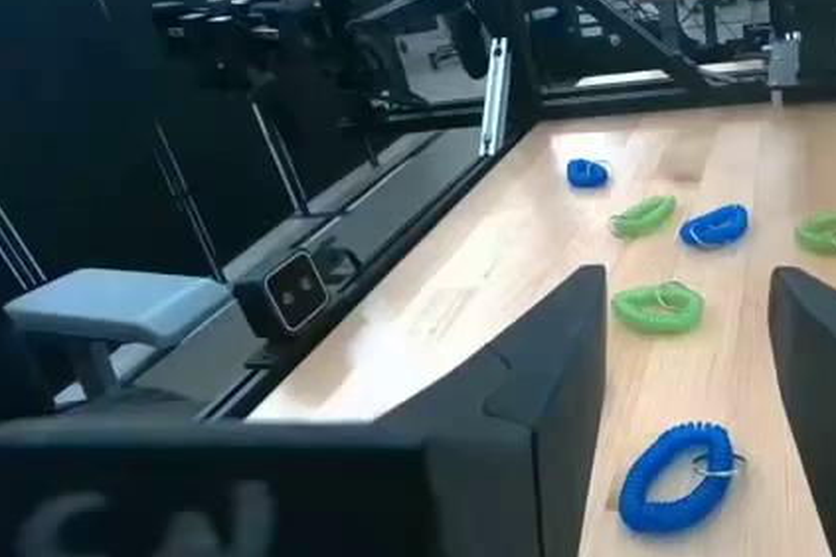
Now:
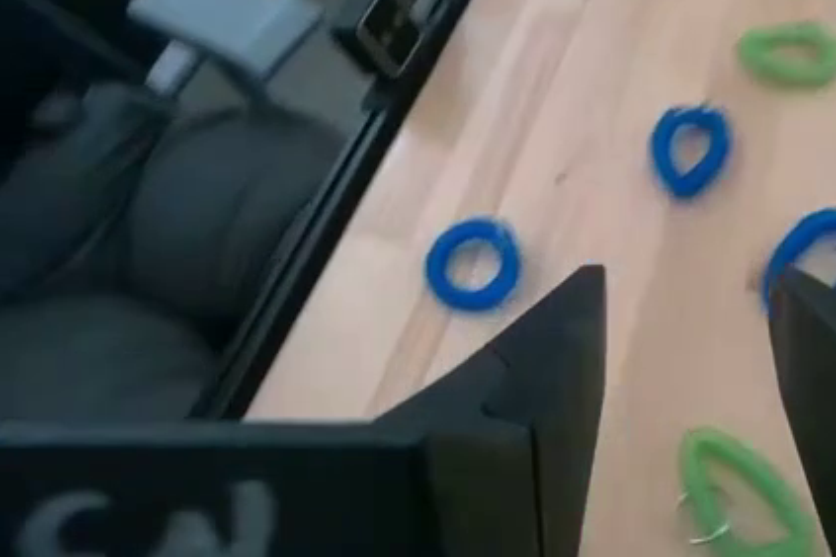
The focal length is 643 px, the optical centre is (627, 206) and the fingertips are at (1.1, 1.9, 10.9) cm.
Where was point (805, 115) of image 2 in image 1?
[668, 353]
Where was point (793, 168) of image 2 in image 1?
[657, 395]
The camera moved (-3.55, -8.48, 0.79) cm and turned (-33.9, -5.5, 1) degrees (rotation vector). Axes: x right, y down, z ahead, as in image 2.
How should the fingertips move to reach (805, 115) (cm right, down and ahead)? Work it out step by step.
Same point in image 1: (668, 353)
Lens distortion: small
Corrected for the turn = (668, 353) rotated by (33.9, 5.5, -1) degrees = (735, -43)
Disparity in y = -43 - 115 = -158 px
Pixels from centre = -43 - 206 = -249 px
Depth = (focal length * move down - pixels from centre * move ahead) / disparity = (643 * (-8.48) - (-249) * 0.79) / (-158) = (-5452.64 - (-196.71)) / (-158) = -5255.93 / (-158) = 33.3 cm
Right of the camera = (x - centre x) * depth / focal length = (805 - 627) * 33.3 / 643 = 9.2 cm
Down from the camera = (y - centre y) * depth / focal length = (115 - 206) * 33.3 / 643 = -4.7 cm
From the fingertips = (right, down, depth) - fingertips = (9.2, -4.7, 33.3) - (1.1, 1.9, 10.9) = (8.1, -6.6, 22.4) cm
Between the fingers? no
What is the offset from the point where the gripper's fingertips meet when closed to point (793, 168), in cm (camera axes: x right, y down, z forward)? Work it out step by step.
Same point in image 1: (657, 395)
Lens distortion: small
Corrected for the turn = (657, 395) rotated by (33.9, 5.5, -1) degrees = (721, 1)
Disparity in y = 1 - 168 = -167 px
Pixels from centre = 1 - 206 = -205 px
Depth = (focal length * move down - pixels from centre * move ahead) / disparity = (643 * (-8.48) - (-205) * 0.79) / (-167) = (-5452.64 - (-161.95)) / (-167) = -5290.69 / (-167) = 31.7 cm
Right of the camera = (x - centre x) * depth / focal length = (793 - 627) * 31.7 / 643 = 8.2 cm
Down from the camera = (y - centre y) * depth / focal length = (168 - 206) * 31.7 / 643 = -1.9 cm
From the fingertips = (right, down, depth) - fingertips = (8.2, -1.9, 31.7) - (1.1, 1.9, 10.9) = (7.1, -3.8, 20.8) cm
Between the fingers? no
